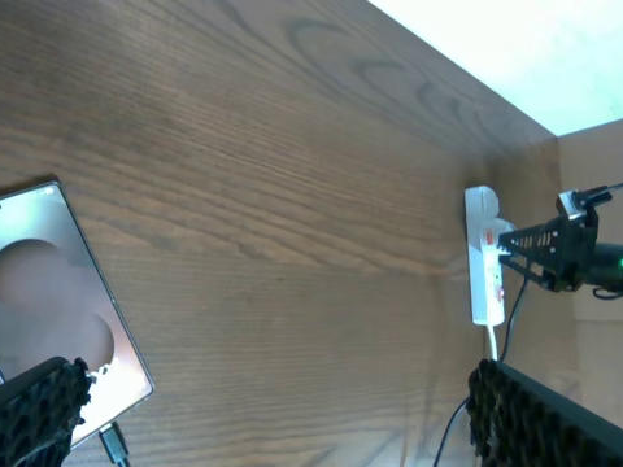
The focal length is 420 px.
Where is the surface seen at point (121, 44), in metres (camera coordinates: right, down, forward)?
(-0.148, -0.147, 0.316)

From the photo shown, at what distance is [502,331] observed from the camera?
70.7 centimetres

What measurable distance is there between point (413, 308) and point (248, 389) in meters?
0.260

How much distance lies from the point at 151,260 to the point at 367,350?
0.874 ft

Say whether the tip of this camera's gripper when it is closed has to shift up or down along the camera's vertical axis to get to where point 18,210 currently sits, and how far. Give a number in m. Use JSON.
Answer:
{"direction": "up", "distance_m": 0.048}

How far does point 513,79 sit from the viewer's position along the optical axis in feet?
2.523

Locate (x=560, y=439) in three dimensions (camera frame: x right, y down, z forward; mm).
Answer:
(42, 35, 75)

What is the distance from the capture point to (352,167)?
0.491 metres

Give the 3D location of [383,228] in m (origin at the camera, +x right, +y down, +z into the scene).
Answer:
(0.086, -0.005, 0.518)

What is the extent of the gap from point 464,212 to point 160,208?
0.487m

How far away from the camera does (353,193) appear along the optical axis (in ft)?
1.598

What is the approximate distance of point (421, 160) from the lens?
59.6cm

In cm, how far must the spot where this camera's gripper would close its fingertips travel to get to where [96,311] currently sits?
22.5

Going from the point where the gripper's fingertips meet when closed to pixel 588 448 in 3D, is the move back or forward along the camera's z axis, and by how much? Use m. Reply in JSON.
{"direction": "back", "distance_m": 0.027}

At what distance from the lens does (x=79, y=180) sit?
0.931ft

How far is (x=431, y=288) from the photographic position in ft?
1.883

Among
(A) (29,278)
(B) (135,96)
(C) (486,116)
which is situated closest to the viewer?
(A) (29,278)

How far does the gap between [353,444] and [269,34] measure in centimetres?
43.0

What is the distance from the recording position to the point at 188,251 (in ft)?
1.103

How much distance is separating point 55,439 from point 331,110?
0.441m

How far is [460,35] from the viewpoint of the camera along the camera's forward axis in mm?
644

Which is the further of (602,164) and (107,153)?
(602,164)

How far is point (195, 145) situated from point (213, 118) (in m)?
0.034

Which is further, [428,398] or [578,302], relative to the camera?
[578,302]

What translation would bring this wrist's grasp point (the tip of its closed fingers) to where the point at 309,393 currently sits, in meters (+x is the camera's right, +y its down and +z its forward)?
(0.006, 0.120, 0.311)

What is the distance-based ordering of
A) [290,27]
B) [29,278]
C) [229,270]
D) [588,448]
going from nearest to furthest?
[588,448] → [29,278] → [229,270] → [290,27]

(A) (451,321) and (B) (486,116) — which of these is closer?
(A) (451,321)
